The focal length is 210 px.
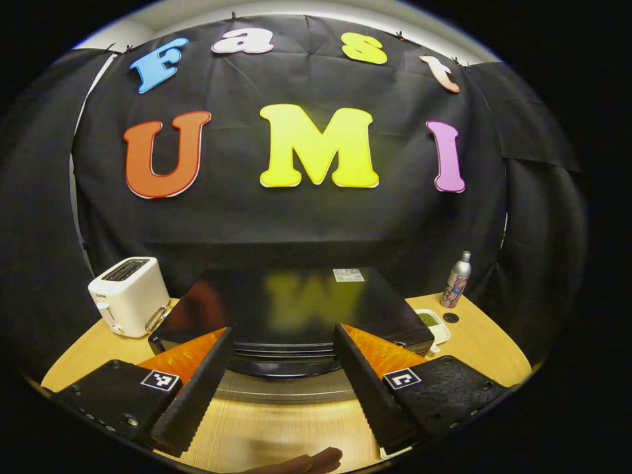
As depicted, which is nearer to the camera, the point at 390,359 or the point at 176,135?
the point at 390,359

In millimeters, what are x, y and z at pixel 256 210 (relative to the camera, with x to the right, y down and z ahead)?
(-151, -76, 518)

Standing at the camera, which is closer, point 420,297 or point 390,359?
point 390,359

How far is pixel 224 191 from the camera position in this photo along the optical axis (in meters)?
0.49

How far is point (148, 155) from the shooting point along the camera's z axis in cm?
42.2

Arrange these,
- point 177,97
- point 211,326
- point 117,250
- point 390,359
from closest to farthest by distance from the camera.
point 390,359 < point 211,326 < point 177,97 < point 117,250

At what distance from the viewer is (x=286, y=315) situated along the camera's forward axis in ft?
0.73

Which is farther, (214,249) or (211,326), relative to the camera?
(214,249)

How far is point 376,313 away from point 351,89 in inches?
26.80

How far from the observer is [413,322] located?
0.20m

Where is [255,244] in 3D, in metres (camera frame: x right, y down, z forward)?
(-0.157, 0.022, 0.534)

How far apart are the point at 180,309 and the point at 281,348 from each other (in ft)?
0.46

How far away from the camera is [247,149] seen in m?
0.48

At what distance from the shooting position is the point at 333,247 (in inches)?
22.51

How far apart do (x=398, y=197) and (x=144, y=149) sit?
2.513ft

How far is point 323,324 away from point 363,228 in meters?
0.41

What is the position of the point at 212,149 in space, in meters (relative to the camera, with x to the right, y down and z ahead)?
(-0.263, -0.267, 0.465)

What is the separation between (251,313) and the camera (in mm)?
218

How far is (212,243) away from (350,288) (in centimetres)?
40.0

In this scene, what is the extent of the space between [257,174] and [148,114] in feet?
1.48

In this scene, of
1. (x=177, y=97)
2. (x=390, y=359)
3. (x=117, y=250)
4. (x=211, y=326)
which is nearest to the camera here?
(x=390, y=359)

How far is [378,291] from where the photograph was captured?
280 mm

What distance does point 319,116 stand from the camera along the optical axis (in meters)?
0.50
